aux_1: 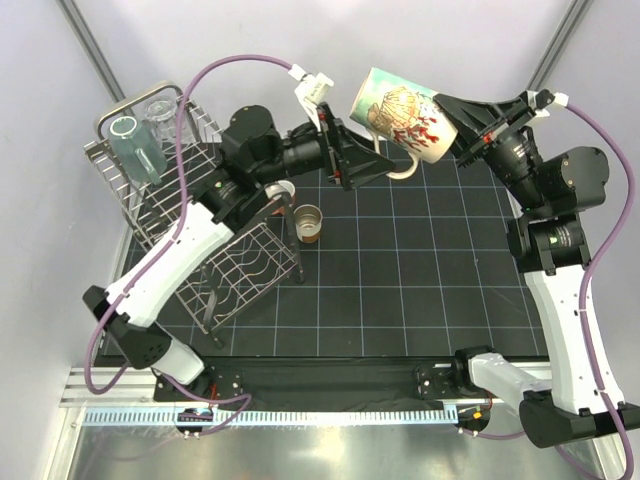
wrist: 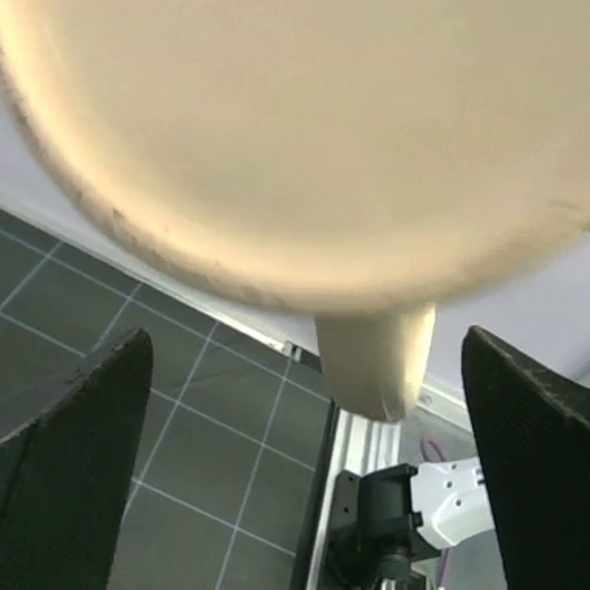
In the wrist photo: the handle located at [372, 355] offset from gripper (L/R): 13 mm to the right
